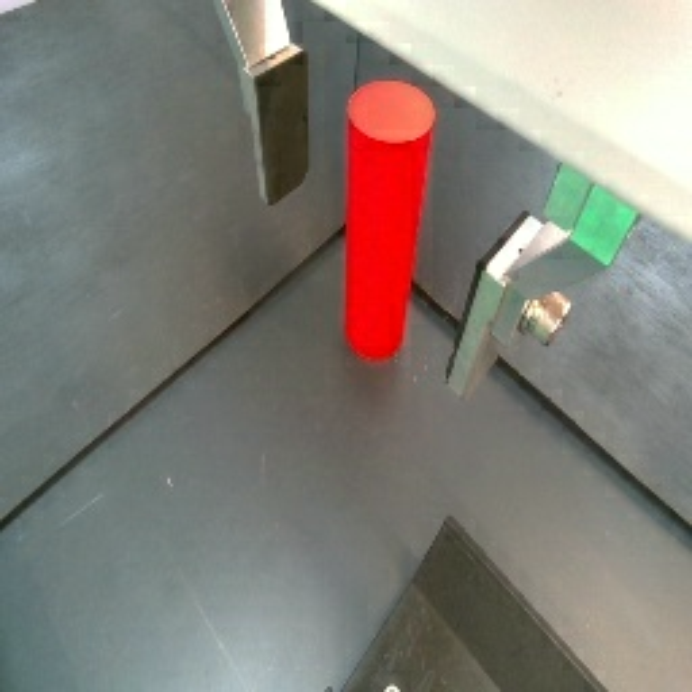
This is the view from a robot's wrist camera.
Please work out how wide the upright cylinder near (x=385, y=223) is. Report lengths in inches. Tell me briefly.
Measured across, the upright cylinder near (x=385, y=223) comes to 1.8 inches.
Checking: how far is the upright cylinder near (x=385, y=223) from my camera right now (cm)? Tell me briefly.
The upright cylinder near (x=385, y=223) lies at roughly 25.8 centimeters from the camera.
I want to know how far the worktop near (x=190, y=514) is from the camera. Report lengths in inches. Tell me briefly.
The depth of the worktop near (x=190, y=514) is 11.3 inches.
